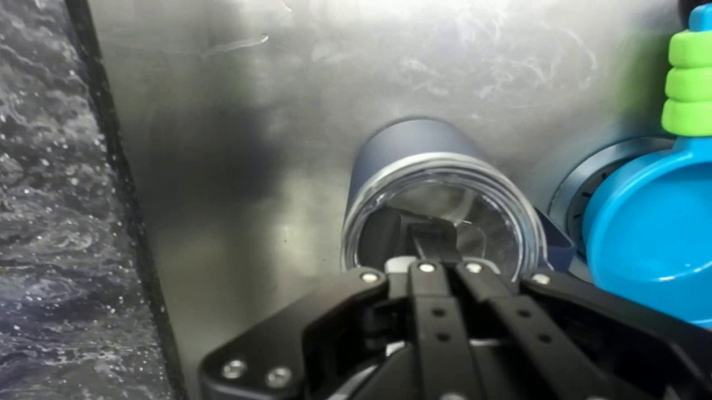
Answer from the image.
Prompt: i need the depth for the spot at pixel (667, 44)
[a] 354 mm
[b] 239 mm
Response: [b] 239 mm

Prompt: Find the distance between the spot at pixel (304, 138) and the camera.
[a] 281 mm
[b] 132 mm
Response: [a] 281 mm

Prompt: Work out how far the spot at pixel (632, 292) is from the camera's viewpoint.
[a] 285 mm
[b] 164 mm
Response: [a] 285 mm

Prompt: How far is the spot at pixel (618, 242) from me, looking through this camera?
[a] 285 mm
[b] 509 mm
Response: [a] 285 mm

